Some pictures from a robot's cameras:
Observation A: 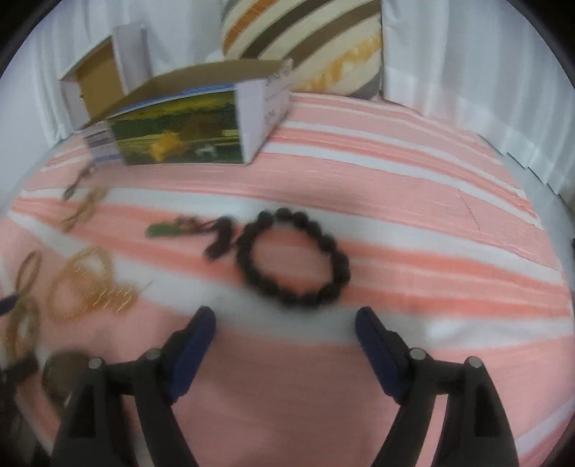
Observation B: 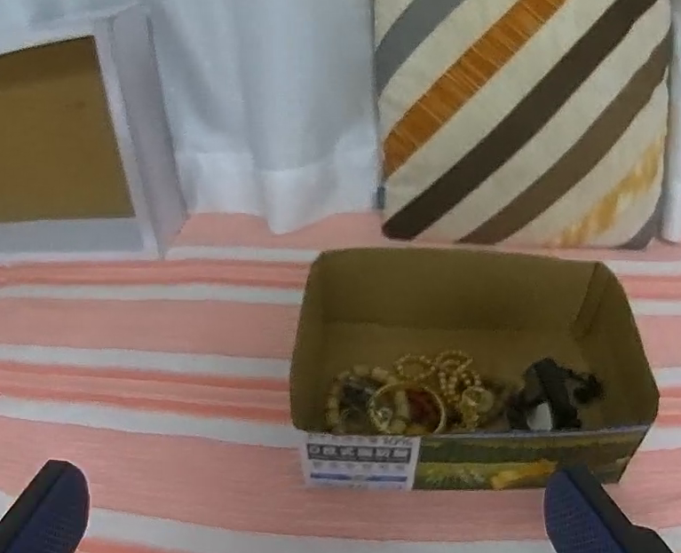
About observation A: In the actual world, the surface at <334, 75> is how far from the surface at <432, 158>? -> Somewhere around 29.4 centimeters.
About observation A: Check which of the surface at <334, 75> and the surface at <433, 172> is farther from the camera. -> The surface at <334, 75>, it's more distant.
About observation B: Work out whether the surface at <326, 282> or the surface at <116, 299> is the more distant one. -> The surface at <116, 299> sits farther back.
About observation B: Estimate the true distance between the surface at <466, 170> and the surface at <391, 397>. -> They're about 29.4 centimeters apart.
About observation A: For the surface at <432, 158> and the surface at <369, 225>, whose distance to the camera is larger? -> The surface at <432, 158> sits farther back.
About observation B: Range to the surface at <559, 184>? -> Roughly 62.2 centimeters.
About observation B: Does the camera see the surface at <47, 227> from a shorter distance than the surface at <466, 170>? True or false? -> False.
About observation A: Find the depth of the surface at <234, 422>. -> Estimated at 8.2 centimeters.
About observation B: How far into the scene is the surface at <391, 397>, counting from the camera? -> 47.5 centimeters, roughly.
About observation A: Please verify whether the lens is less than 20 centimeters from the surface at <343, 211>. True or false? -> True.
